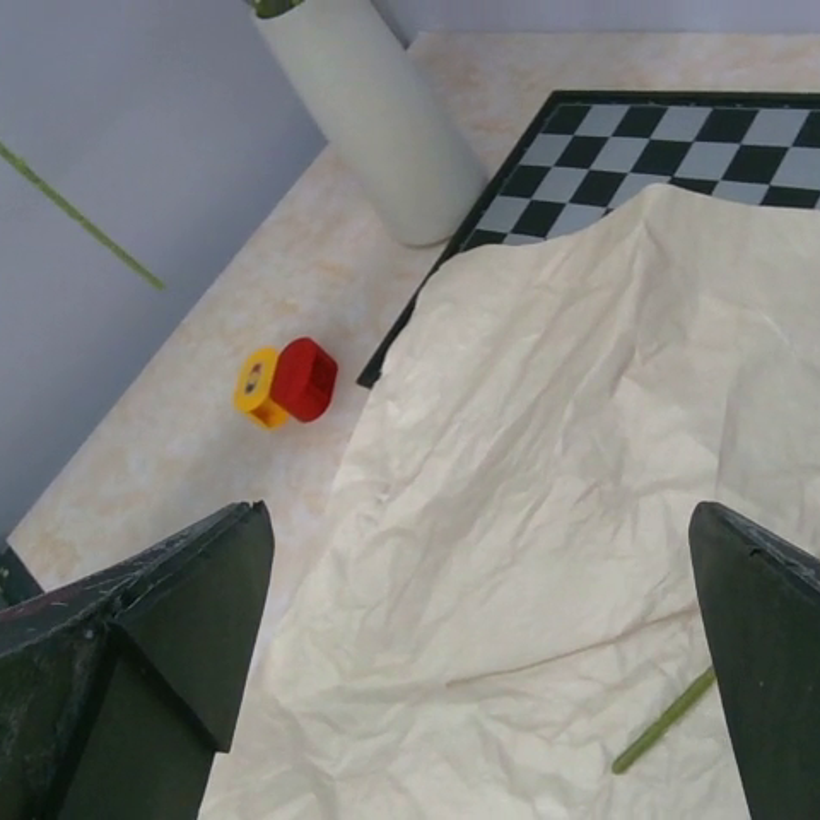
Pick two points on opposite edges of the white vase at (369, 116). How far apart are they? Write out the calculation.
Real span ≈ 8.5 cm
Opposite edges: (330, 143), (424, 80)
Span in the image = √((424 − 330)² + (143 − 80)²) = 113 px
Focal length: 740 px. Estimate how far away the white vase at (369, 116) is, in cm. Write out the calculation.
Distance = focal length × real span / span in the image = 740 × 8.5 / 113 = 55.7 cm
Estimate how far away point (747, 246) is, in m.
0.437
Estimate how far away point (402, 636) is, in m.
0.447
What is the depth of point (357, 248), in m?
0.690
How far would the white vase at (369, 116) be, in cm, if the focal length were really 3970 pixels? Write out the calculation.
Distance = focal length × real span / span in the image = 3970 × 8.5 / 113 = 298.6 cm
